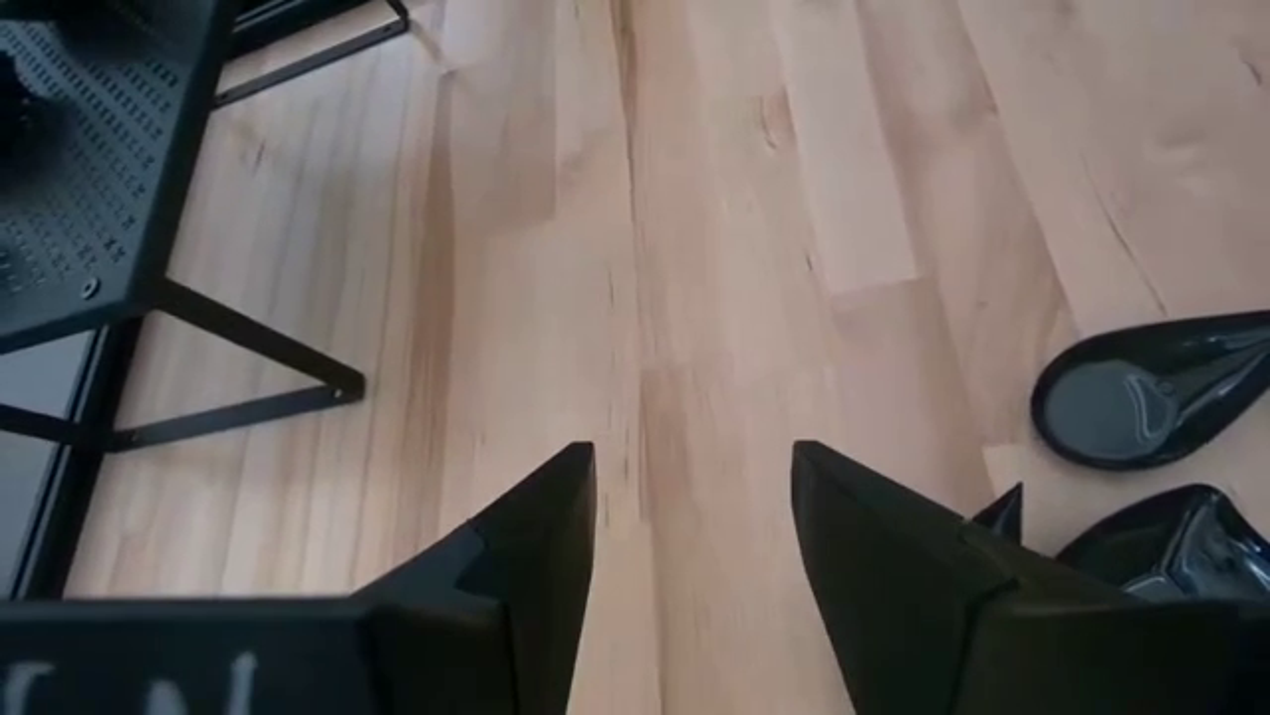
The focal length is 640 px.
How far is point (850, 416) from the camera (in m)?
0.273
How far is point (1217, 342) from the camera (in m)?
0.220
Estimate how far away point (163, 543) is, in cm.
38.3
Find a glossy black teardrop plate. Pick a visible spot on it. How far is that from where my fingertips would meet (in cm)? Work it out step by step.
Where the fingertips would meet: pixel (699, 476), depth ≈ 11.0 cm
Glossy black teardrop plate: pixel (1140, 394), depth ≈ 22.9 cm
Ahead = object depth − fingertip depth = 22.9 − 11.0 = 11.9 cm
Right of the fingertips ≈ 17.0 cm
Down from the fingertips ≈ -0.8 cm
Distance = √(ahead² + right² + down²) = √(11.9² + 17.0² + (-0.8)²) = 20.8 cm
